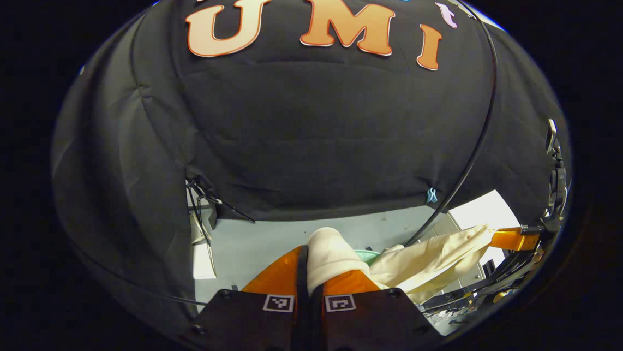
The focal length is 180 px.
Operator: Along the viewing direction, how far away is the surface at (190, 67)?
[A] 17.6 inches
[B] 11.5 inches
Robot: [A] 17.6 inches
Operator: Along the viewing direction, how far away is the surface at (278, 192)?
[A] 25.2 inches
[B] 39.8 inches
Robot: [B] 39.8 inches
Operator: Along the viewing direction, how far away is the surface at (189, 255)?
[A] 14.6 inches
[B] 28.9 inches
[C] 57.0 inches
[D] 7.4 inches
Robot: [B] 28.9 inches
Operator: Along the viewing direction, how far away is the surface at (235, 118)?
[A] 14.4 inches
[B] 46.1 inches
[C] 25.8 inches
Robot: [C] 25.8 inches
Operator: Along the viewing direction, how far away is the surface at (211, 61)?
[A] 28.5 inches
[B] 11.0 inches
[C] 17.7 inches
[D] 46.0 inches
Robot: [C] 17.7 inches
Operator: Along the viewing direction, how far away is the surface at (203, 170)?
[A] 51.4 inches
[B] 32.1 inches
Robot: [B] 32.1 inches
